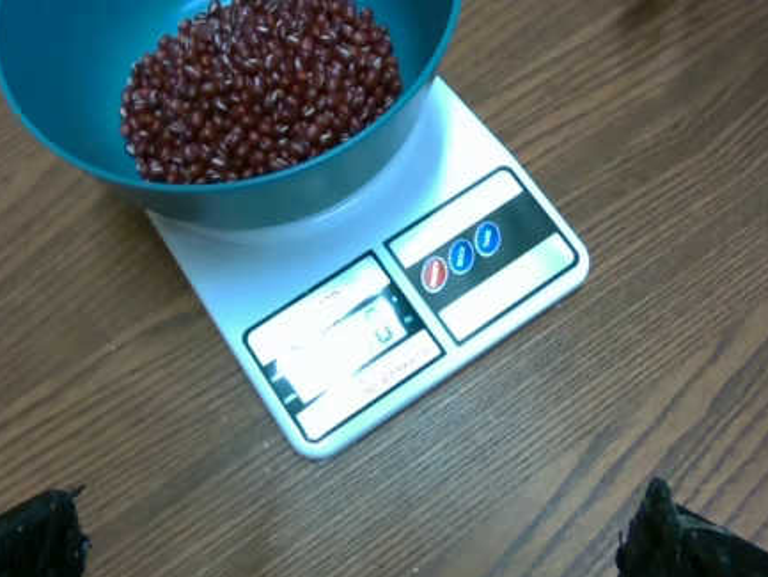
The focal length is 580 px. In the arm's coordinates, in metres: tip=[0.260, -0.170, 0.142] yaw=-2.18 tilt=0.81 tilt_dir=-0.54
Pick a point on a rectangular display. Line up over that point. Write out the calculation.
Rectangular display: at (344, 343)
Where the gripper would land: (388, 531)
Gap right in the image ≈ -0.018 m
Gap up in the image ≈ 0.074 m
Image right, in the arm's axes = (cos(yaw), sin(yaw)) = (cos(-2.18), sin(-2.18)) = (-0.572, -0.820)
Image up, in the arm's axes = (-sin(yaw), cos(yaw)) = (0.820, -0.572)
Move = gap right × image right + gap up × image up = -0.018 × (-0.572, -0.820) + 0.074 × (0.820, -0.572) = (0.071, -0.028) m
Target = tip + move = (0.260, -0.170) + (0.071, -0.028) = (0.331, -0.198) m
Length of the move = √(0.071² + (-0.028)²) = 0.076 m
Already lined up (within 0.02 m)? 0.076 ≥ 0.02, so no
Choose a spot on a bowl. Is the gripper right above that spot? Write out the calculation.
Bowl: at (68, 43)
Where the gripper would land: (388, 531)
Gap right in the image ≈ -0.129 m
Gap up in the image ≈ 0.186 m
Image right, in the arm's axes = (cos(yaw), sin(yaw)) = (cos(-2.18), sin(-2.18)) = (-0.572, -0.820)
Image up, in the arm's axes = (-sin(yaw), cos(yaw)) = (0.820, -0.572)
Move = gap right × image right + gap up × image up = -0.129 × (-0.572, -0.820) + 0.186 × (0.820, -0.572) = (0.226, -0.001) m
Target = tip + move = (0.260, -0.170) + (0.226, -0.001) = (0.486, -0.171) m
Length of the move = √(0.226² + (-0.001)²) = 0.226 m
Lined up (within 0.02 m)? 0.226 ≥ 0.02, so no
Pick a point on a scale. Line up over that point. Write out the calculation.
Scale: at (359, 299)
Where the gripper would land: (388, 531)
Gap right in the image ≈ -0.012 m
Gap up in the image ≈ 0.094 m
Image right, in the arm's axes = (cos(yaw), sin(yaw)) = (cos(-2.18), sin(-2.18)) = (-0.572, -0.820)
Image up, in the arm's axes = (-sin(yaw), cos(yaw)) = (0.820, -0.572)
Move = gap right × image right + gap up × image up = -0.012 × (-0.572, -0.820) + 0.094 × (0.820, -0.572) = (0.084, -0.044) m
Target = tip + move = (0.260, -0.170) + (0.084, -0.044) = (0.344, -0.214) m
Length of the move = √(0.084² + (-0.044)²) = 0.095 m
Already lined up (within 0.02 m)? 0.095 ≥ 0.02, so no
